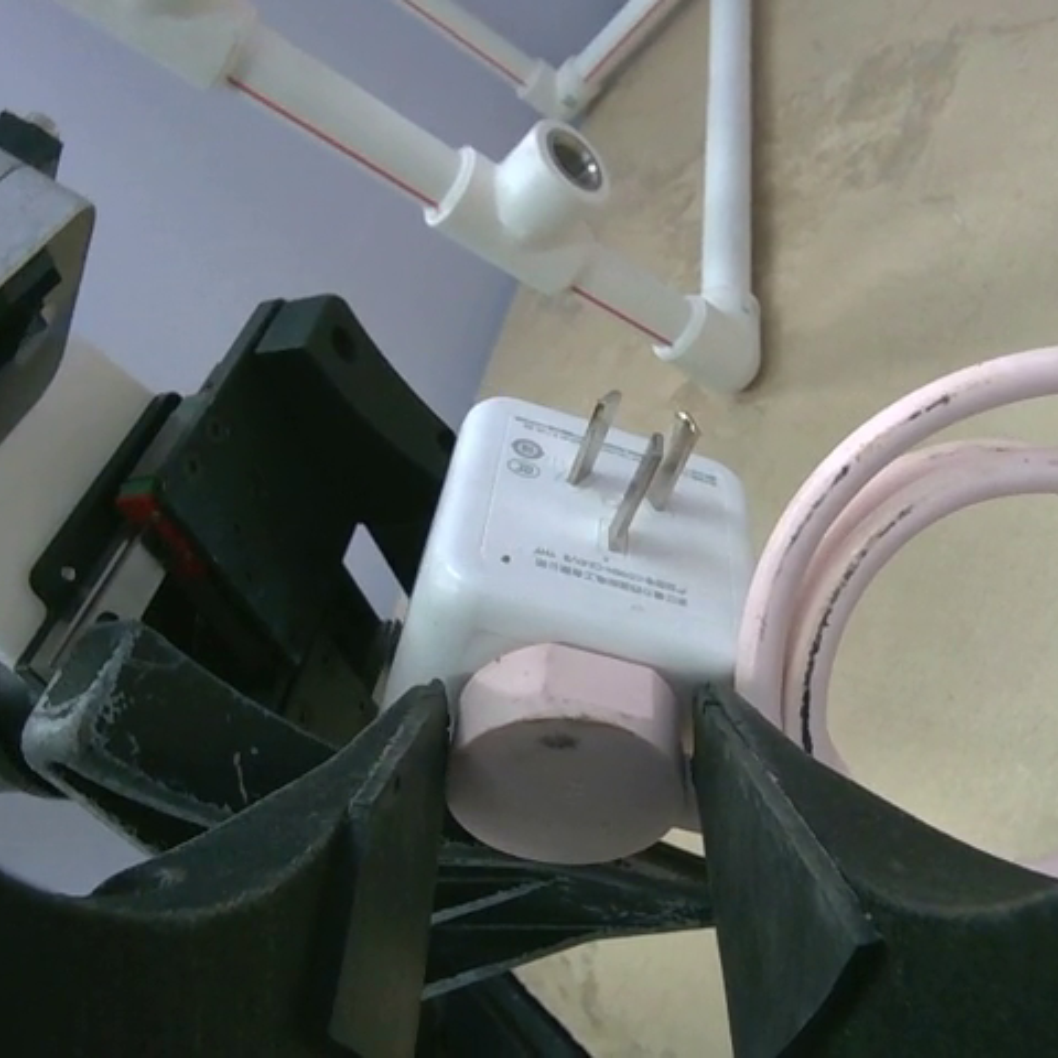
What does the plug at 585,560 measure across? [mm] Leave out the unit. 51
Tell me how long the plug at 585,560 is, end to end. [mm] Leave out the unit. 75
